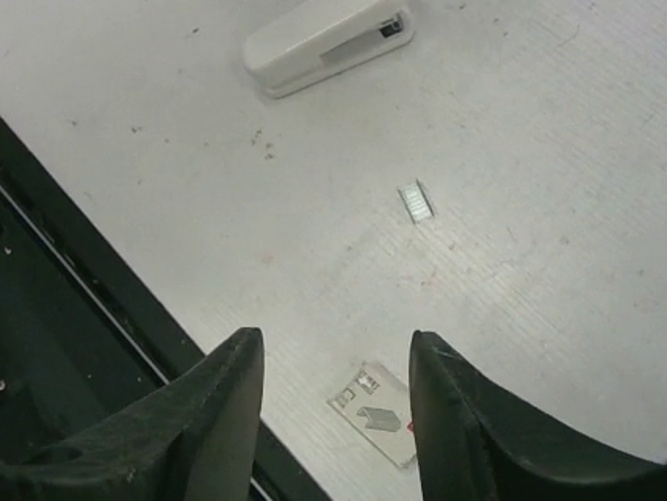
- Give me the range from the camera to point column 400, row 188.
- around 36.8 cm
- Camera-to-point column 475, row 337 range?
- around 33.8 cm
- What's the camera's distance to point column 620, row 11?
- around 36.3 cm
